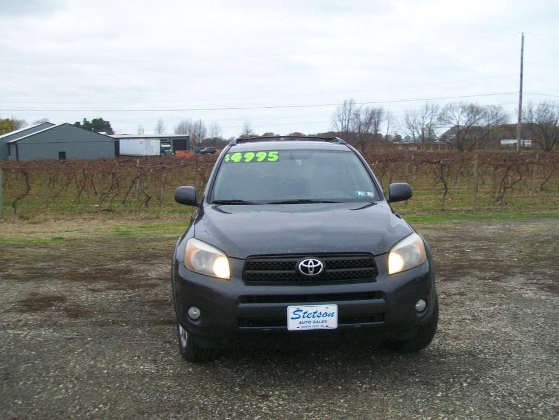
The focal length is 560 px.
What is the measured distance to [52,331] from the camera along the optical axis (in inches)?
187

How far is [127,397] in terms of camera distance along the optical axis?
345 cm

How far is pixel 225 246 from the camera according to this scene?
3652 millimetres

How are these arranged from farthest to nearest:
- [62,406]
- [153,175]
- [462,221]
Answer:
[153,175], [462,221], [62,406]

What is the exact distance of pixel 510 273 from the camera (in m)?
6.96

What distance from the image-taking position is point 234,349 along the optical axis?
14.1 ft

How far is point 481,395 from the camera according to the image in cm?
341

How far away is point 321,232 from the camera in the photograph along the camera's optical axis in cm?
375

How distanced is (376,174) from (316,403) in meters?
20.1

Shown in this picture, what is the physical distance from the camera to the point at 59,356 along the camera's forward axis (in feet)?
13.6

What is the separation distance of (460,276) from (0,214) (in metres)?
12.8

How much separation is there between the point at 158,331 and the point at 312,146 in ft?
7.54

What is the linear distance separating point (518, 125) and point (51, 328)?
133ft

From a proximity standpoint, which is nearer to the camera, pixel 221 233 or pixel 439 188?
pixel 221 233

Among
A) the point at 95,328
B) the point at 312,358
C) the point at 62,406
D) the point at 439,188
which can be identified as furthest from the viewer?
the point at 439,188

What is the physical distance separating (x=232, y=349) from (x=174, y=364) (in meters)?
0.49

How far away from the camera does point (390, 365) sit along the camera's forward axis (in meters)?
3.92

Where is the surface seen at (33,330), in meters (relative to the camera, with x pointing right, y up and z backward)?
(-2.11, -1.04, -4.79)

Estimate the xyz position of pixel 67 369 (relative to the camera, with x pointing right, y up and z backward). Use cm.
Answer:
(-148, -112, -390)

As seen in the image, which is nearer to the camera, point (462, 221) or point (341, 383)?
point (341, 383)

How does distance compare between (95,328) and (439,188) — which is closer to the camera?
(95,328)

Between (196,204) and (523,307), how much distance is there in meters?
3.27

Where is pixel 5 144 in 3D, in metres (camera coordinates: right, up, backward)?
(-29.88, 7.14, -60.66)
